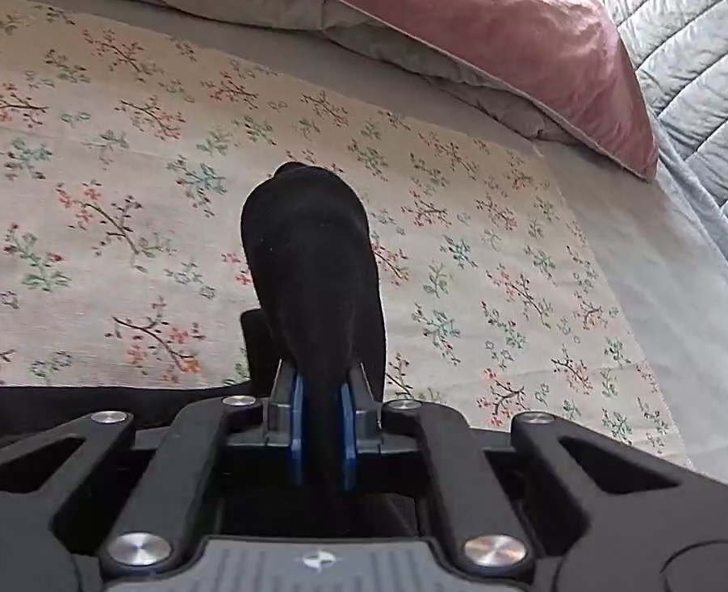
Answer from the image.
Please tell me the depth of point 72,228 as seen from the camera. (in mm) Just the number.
325
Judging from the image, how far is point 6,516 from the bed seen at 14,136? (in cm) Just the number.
35.4
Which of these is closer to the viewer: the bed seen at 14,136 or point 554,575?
point 554,575
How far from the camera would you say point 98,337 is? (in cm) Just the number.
29.5
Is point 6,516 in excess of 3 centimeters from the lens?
Yes.
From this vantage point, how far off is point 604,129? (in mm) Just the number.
884
